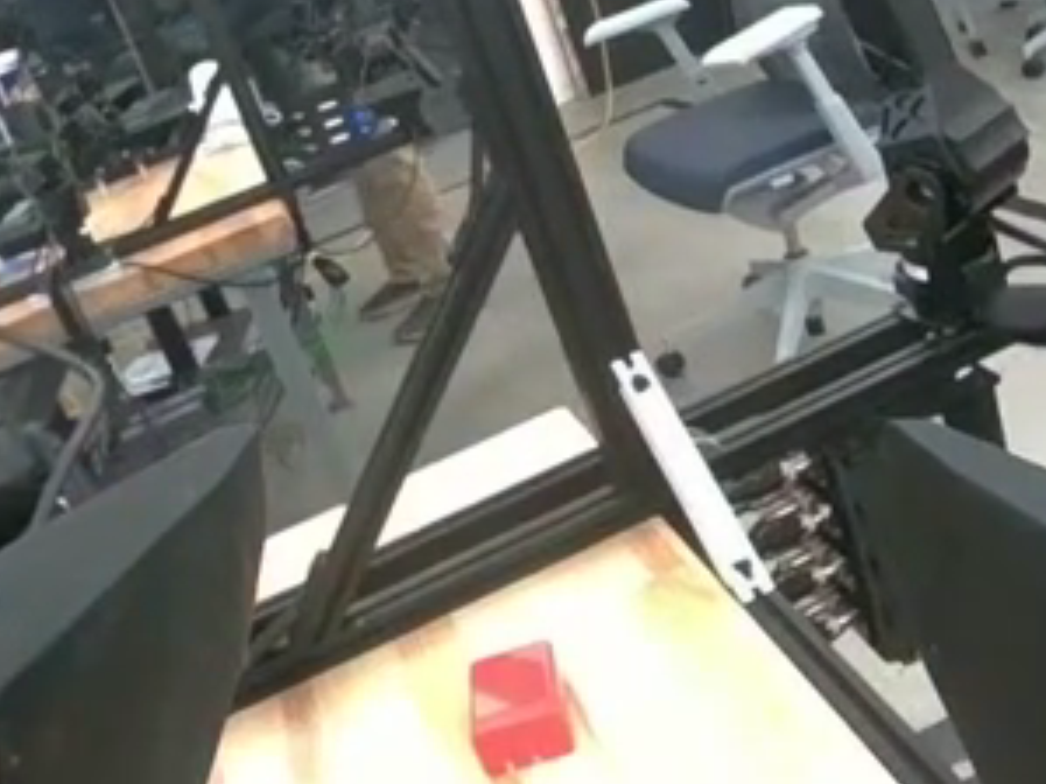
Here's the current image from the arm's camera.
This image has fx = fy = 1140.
Query: Determine the physical width of the red plug block. (Unit: centimetres)
Result: The true width of the red plug block is 4.8 centimetres.
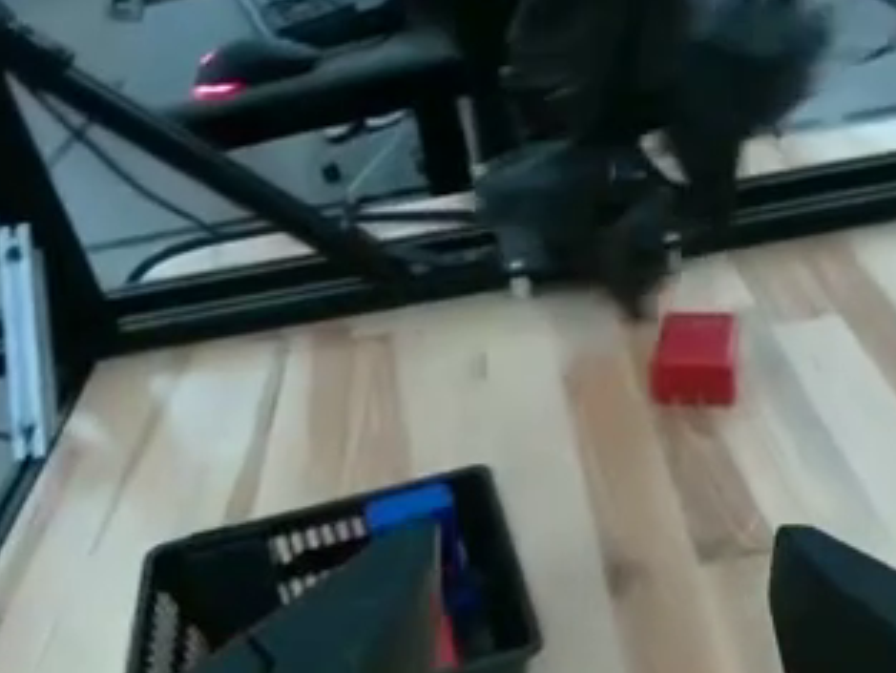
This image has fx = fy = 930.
Query: Determine the physical width of the red block at (697, 345). (Unit: centimetres)
Result: The true width of the red block at (697, 345) is 4.3 centimetres.
